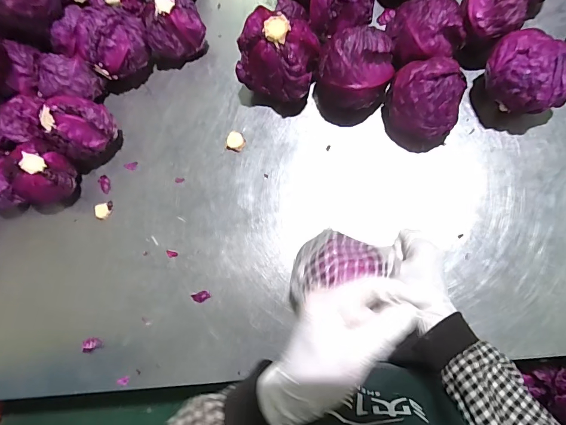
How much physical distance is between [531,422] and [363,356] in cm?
20.3

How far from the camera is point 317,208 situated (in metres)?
0.53

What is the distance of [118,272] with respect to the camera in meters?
0.56

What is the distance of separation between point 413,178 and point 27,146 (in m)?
0.58

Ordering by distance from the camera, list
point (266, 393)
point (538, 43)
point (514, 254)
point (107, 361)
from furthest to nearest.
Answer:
point (107, 361) > point (514, 254) > point (538, 43) > point (266, 393)

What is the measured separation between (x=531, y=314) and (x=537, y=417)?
197 mm

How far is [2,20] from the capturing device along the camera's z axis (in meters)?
0.54

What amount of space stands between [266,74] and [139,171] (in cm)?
26.6

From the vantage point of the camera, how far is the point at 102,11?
540 mm

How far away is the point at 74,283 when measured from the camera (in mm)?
580

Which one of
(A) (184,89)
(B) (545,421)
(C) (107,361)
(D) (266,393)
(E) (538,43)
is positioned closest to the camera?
(D) (266,393)

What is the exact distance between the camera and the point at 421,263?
1.335 feet

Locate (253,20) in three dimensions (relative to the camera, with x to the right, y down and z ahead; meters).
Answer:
(-0.040, -0.262, 0.483)

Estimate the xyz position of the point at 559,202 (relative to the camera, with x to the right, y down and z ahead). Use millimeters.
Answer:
(393, -14, 485)

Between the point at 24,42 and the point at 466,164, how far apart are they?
714mm

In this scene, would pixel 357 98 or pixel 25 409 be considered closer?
pixel 357 98

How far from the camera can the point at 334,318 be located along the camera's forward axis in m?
0.26

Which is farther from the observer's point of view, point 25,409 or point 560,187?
point 25,409

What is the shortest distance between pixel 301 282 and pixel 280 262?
0.11 meters

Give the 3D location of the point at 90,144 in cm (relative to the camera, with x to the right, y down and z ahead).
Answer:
(-29.6, -10.4, 55.2)

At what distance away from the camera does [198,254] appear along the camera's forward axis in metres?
0.55

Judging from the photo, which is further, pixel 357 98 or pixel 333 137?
pixel 333 137

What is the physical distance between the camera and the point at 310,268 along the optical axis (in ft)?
1.39
